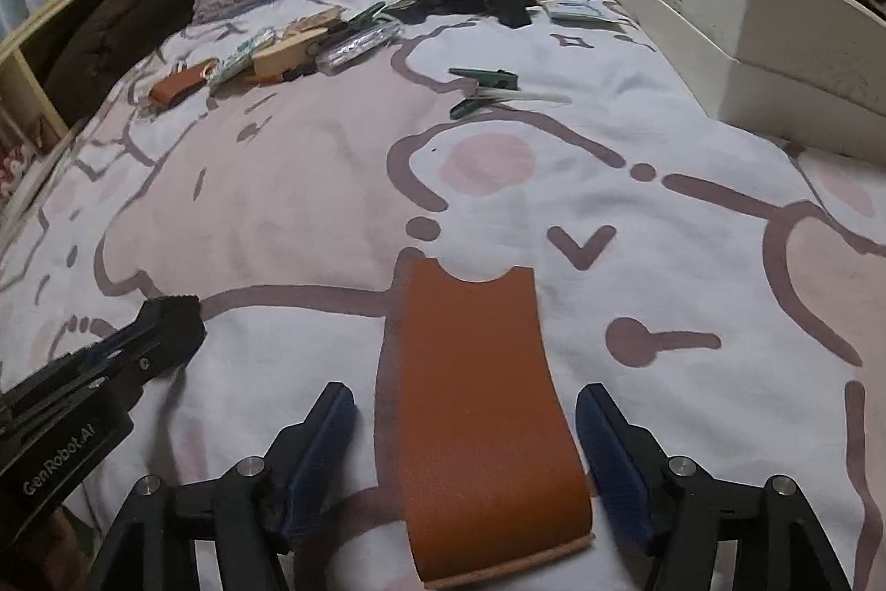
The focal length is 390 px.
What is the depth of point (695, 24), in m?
0.184
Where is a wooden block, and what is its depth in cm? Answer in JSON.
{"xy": [295, 50], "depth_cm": 28.8}
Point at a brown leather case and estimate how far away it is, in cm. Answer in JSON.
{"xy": [493, 475], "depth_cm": 8.6}
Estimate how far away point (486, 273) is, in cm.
14.4
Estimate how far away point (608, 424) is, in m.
0.091
